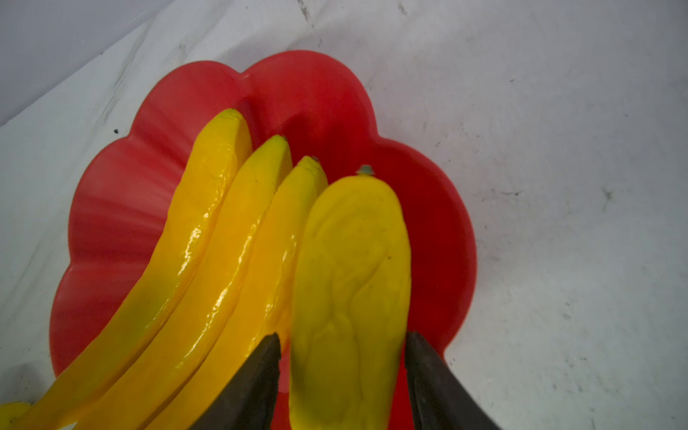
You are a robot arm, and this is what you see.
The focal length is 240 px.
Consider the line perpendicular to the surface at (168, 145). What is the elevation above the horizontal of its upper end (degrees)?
39

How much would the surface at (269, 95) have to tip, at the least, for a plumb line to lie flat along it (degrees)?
48

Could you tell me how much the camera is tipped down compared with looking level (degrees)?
74

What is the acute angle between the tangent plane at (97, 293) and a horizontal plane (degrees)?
41

